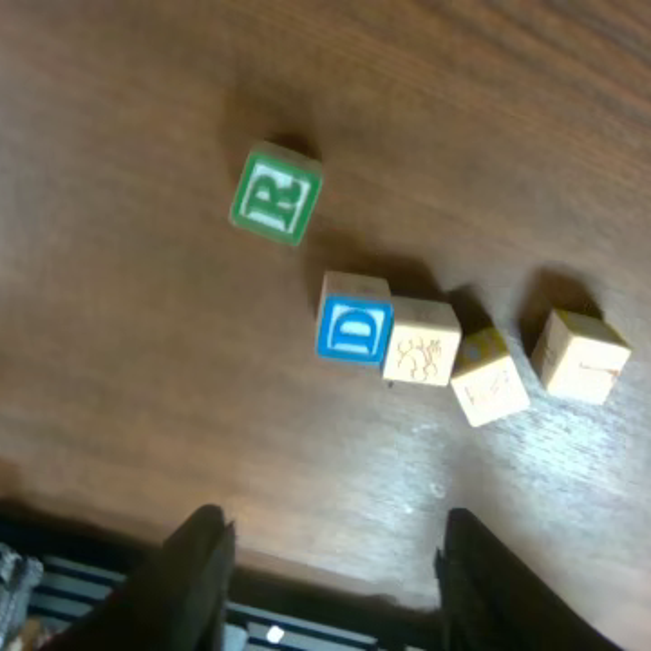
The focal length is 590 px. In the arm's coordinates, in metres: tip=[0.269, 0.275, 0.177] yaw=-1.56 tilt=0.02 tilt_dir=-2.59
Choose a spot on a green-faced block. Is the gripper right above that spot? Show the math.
Green-faced block: at (277, 190)
Where the gripper would land: (329, 220)
Gap right in the image ≈ -0.020 m
Gap up in the image ≈ 0.020 m
Image right, in the arm's axes = (cos(yaw), sin(yaw)) = (cos(-1.56), sin(-1.56)) = (0.011, -1.000)
Image up, in the arm's axes = (-sin(yaw), cos(yaw)) = (1.000, 0.011)
Move = gap right * image right + gap up * image up = -0.020 * (0.011, -1.000) + 0.020 * (1.000, 0.011) = (0.020, 0.020) m
New position = tip + move = (0.269, 0.275) + (0.020, 0.020) = (0.289, 0.295) m
Distance to move = sqrt(0.020^2 + 0.020^2) = 0.028 m
Lined up (within 0.02 m)? 0.028 >= 0.02, so no
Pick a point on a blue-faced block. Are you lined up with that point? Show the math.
Blue-faced block: at (355, 324)
Where the gripper would land: (329, 220)
Gap right in the image ≈ 0.012 m
Gap up in the image ≈ -0.038 m
Image right, in the arm's axes = (cos(yaw), sin(yaw)) = (cos(-1.56), sin(-1.56)) = (0.011, -1.000)
Image up, in the arm's axes = (-sin(yaw), cos(yaw)) = (1.000, 0.011)
Move = gap right * image right + gap up * image up = 0.012 * (0.011, -1.000) + (-0.038) * (1.000, 0.011) = (-0.038, -0.012) m
New position = tip + move = (0.269, 0.275) + (-0.038, -0.012) = (0.231, 0.263) m
Distance to move = sqrt((-0.038)^2 + (-0.012)^2) = 0.040 m
Lined up (within 0.02 m)? 0.040 >= 0.02, so no
